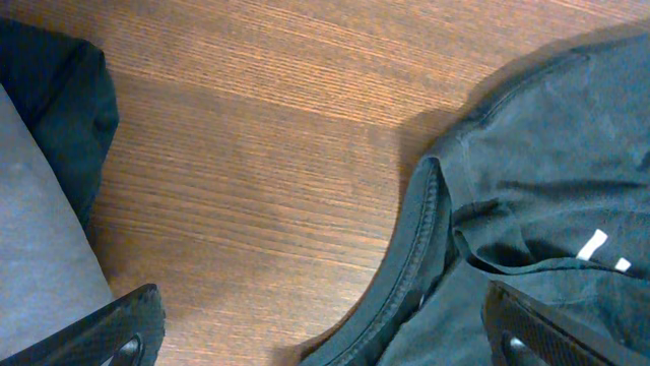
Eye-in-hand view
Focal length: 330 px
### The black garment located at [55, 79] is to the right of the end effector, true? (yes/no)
no

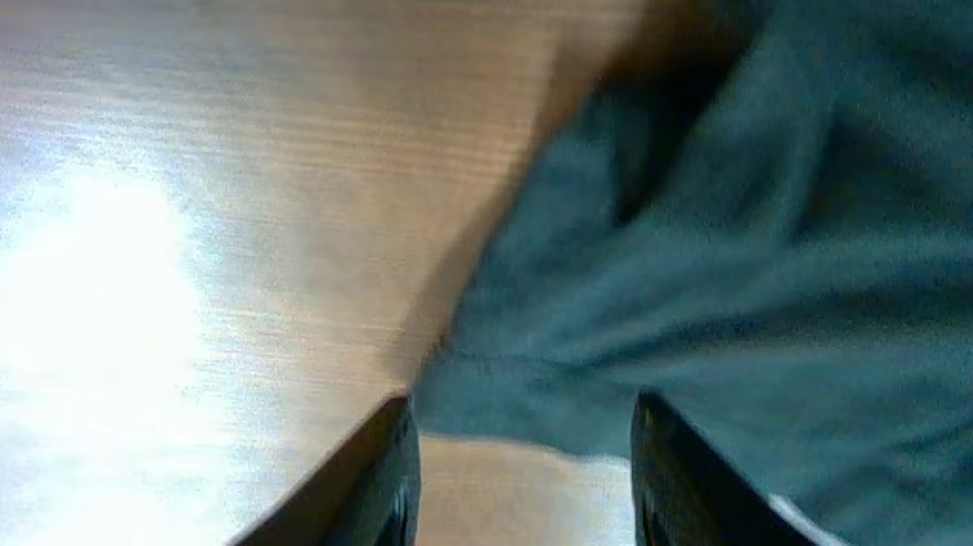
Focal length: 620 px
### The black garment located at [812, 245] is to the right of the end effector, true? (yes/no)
yes

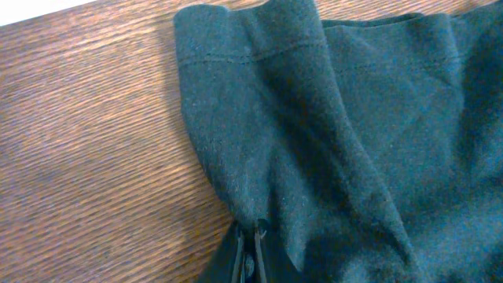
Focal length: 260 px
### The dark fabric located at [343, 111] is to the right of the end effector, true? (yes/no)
yes

